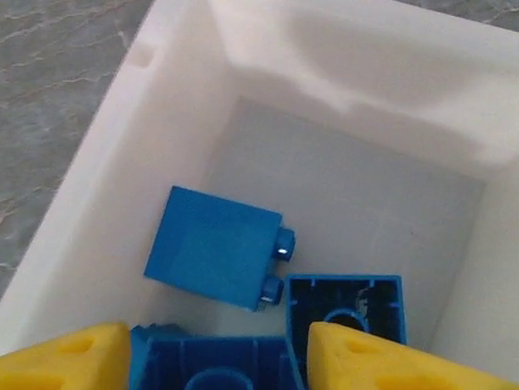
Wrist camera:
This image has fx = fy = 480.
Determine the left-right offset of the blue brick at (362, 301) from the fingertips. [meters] For the blue brick at (362, 301): 0.039m to the right.
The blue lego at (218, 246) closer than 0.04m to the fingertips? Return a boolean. False
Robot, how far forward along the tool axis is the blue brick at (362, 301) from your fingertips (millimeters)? I'd say 34mm.
